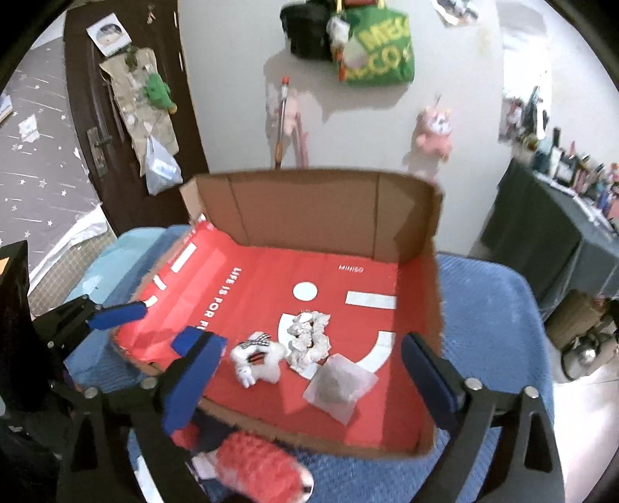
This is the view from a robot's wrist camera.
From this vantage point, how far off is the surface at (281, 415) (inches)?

7.9 in.

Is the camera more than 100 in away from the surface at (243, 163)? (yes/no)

No.

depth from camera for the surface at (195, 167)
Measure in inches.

53.1 in.

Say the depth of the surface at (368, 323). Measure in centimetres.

27.3 cm.

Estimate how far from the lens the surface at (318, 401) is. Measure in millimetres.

205 mm.

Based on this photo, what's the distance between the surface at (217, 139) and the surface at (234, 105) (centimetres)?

28.6 cm.

